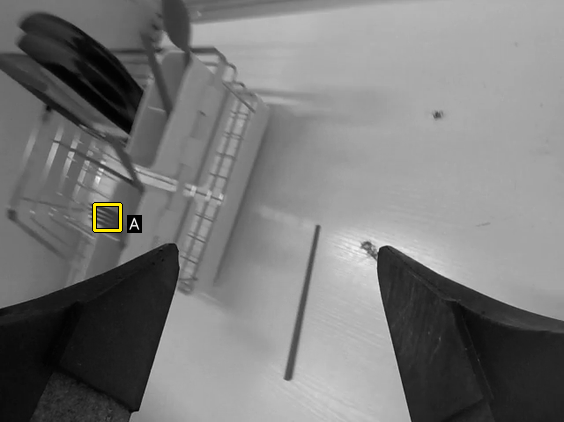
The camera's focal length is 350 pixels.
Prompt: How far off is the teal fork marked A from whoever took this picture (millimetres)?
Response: 305

